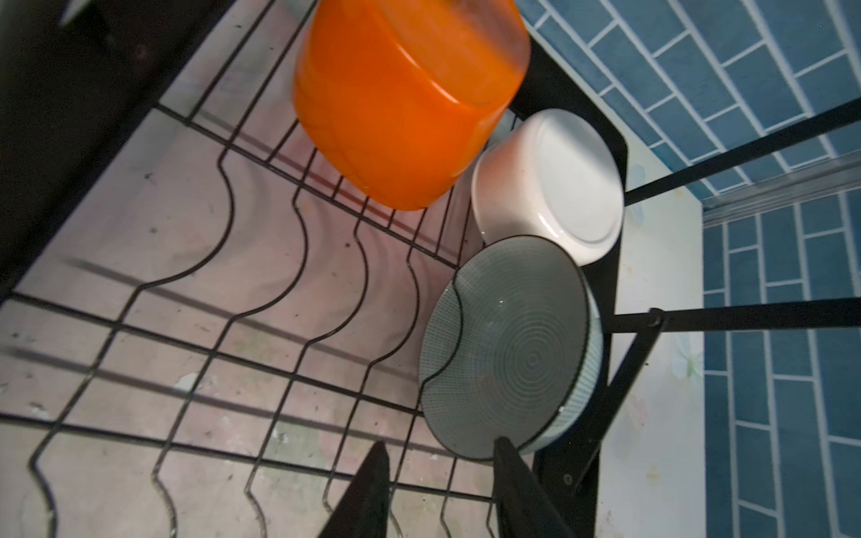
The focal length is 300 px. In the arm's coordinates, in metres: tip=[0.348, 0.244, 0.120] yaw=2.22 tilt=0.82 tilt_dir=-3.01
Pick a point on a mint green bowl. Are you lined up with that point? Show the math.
Mint green bowl: at (512, 387)
Spot straight below the gripper: (360, 404)
Gap right in the image ~ 0.071 m
Gap up in the image ~ 0.011 m
Image right, in the arm's axes = (cos(yaw), sin(yaw)) = (cos(2.22), sin(2.22)) = (-0.605, 0.797)
Image up, in the arm's axes = (-sin(yaw), cos(yaw)) = (-0.797, -0.605)
Move = gap right * image right + gap up * image up = 0.071 * (-0.605, 0.797) + 0.011 * (-0.797, -0.605) = (-0.052, 0.050) m
New position = tip + move = (0.348, 0.244) + (-0.052, 0.050) = (0.296, 0.294) m
Distance to move = sqrt((-0.052)**2 + 0.050**2) = 0.072 m
Lined up (within 0.02 m)? 0.072 >= 0.02, so no
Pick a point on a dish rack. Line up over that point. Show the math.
Dish rack: at (118, 346)
Spot straight below the gripper: (360, 404)
Gap right in the image ~ -0.113 m
Gap up in the image ~ 0.030 m
Image right, in the arm's axes = (cos(yaw), sin(yaw)) = (cos(2.22), sin(2.22)) = (-0.605, 0.797)
Image up, in the arm's axes = (-sin(yaw), cos(yaw)) = (-0.797, -0.605)
Move = gap right * image right + gap up * image up = -0.113 * (-0.605, 0.797) + 0.030 * (-0.797, -0.605) = (0.044, -0.108) m
New position = tip + move = (0.348, 0.244) + (0.044, -0.108) = (0.392, 0.136) m
Distance to move = sqrt(0.044**2 + (-0.108)**2) = 0.117 m
Lined up to begin with (within 0.02 m)? 0.117 >= 0.02, so no
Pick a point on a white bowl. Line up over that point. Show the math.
White bowl: at (545, 178)
Spot straight below the gripper: (360, 404)
Gap right in the image ~ 0.092 m
Gap up in the image ~ 0.128 m
Image right, in the arm's axes = (cos(yaw), sin(yaw)) = (cos(2.22), sin(2.22)) = (-0.605, 0.797)
Image up, in the arm's axes = (-sin(yaw), cos(yaw)) = (-0.797, -0.605)
Move = gap right * image right + gap up * image up = 0.092 * (-0.605, 0.797) + 0.128 * (-0.797, -0.605) = (-0.158, -0.004) m
New position = tip + move = (0.348, 0.244) + (-0.158, -0.004) = (0.190, 0.240) m
Distance to move = sqrt((-0.158)**2 + (-0.004)**2) = 0.158 m
Lined up to begin with (within 0.02 m)? 0.158 >= 0.02, so no
